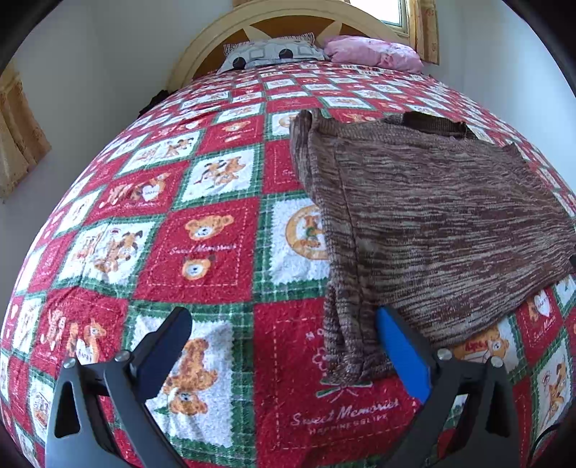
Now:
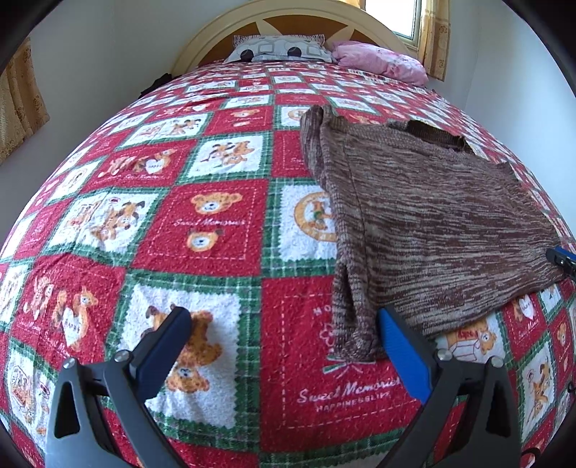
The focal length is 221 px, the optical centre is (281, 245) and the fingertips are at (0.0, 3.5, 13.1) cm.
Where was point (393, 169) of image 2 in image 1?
[389, 169]
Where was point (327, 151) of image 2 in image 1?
[315, 161]
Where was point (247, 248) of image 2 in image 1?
[239, 273]
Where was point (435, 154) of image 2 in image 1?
[435, 145]
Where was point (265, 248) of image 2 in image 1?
[257, 272]
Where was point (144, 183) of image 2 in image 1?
[141, 211]
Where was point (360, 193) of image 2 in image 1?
[352, 204]
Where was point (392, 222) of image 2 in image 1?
[388, 232]
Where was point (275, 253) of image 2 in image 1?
[267, 277]
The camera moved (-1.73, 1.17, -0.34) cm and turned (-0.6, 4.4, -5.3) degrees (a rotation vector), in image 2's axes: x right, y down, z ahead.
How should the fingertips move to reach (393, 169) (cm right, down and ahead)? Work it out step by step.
Match in image 1: (389, 169)
Lens distortion: large, but it has little effect on this depth
Without the rotation = (389, 169) rotated by (0.6, -4.4, 5.3) degrees = (375, 178)
Shift in x = 375 - 393 = -18 px
Pixels from centre = 375 - 281 = 94 px
Depth = (focal length * move right - pixels from centre * move ahead) / shift = (221 * (-1.73) - 94 * (-0.34)) / (-18) = (-382.33 - (-31.96)) / (-18) = -350.37 / (-18) = 19.5 cm
Right of the camera ≈ 11.5 cm
Down from the camera ≈ -7.8 cm
From the fingertips = (right, down, depth) - fingertips = (11.5, -7.8, 19.5) - (0.0, 3.5, 13.1) = (11.5, -11.3, 6.4) cm
Between the fingers? no
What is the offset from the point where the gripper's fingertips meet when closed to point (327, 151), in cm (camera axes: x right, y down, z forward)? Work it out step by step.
Match in image 1: (315, 161)
Lens distortion: too large to triangulate
Depth ≈ 16.9 cm
Right of the camera ≈ 3.8 cm
Down from the camera ≈ -7.8 cm
From the fingertips = (right, down, depth) - fingertips = (3.8, -7.8, 16.9) - (0.0, 3.5, 13.1) = (3.8, -11.3, 3.8) cm
Between the fingers? no
